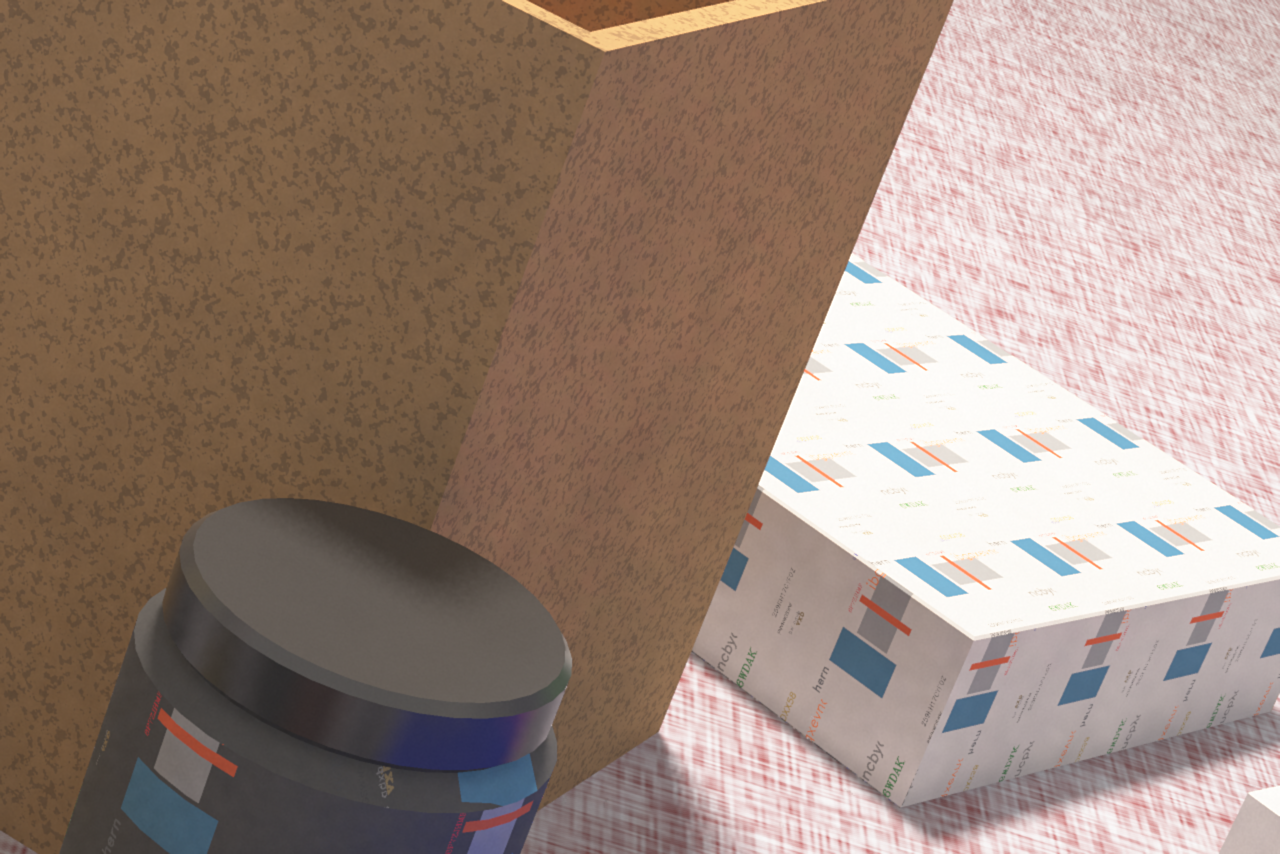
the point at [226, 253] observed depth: 68.8 centimetres.
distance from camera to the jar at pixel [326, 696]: 59.5 centimetres.
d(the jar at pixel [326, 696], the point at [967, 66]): 111.8 centimetres.
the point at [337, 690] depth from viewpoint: 59.4 centimetres.
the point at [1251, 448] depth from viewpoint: 128.5 centimetres.
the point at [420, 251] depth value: 66.9 centimetres.
